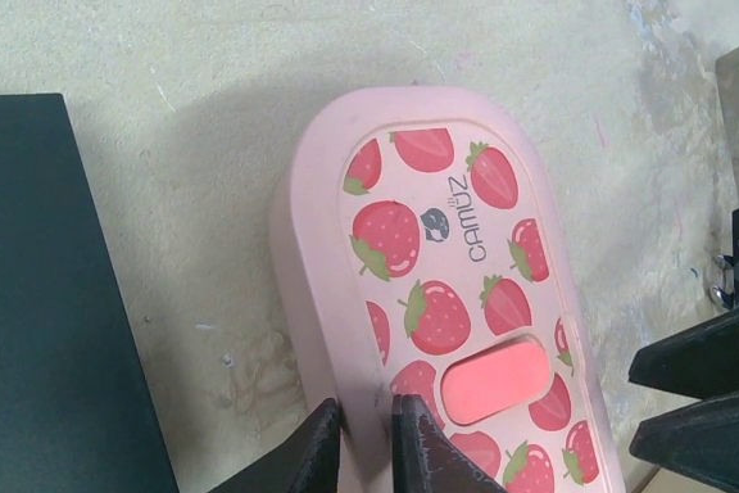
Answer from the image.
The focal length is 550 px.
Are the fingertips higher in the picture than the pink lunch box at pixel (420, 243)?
No.

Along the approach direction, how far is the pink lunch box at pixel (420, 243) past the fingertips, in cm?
4.2 cm along the approach axis.

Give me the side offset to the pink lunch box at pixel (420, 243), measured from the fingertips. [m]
It's 0.013 m right.

